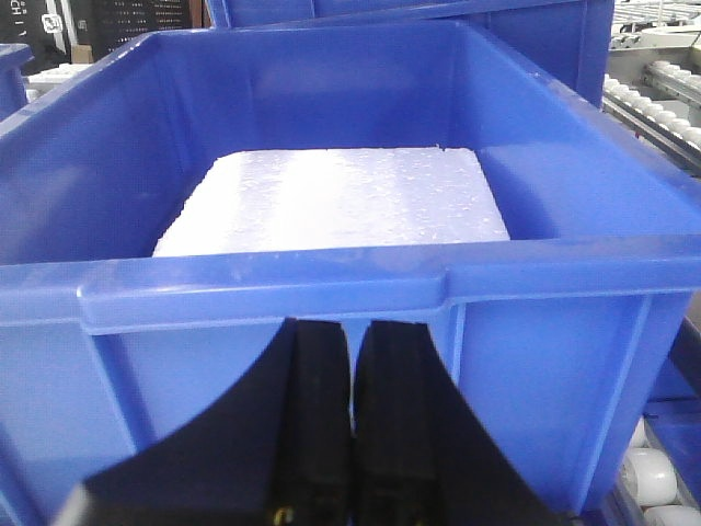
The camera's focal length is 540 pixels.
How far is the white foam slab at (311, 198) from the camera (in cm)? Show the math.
Actual size ≈ 24.1 cm
Edge pixels: (185, 204), (489, 190)
Size in pixels = √((489 - 185)² + (204 - 190)²) = 304 px
Distance from the camera = focal length × actual size / size in pixels = 540 × 24.1 / 304 = 42.8 cm
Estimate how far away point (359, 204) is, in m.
0.419
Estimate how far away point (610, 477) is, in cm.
26.2
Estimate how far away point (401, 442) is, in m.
0.081
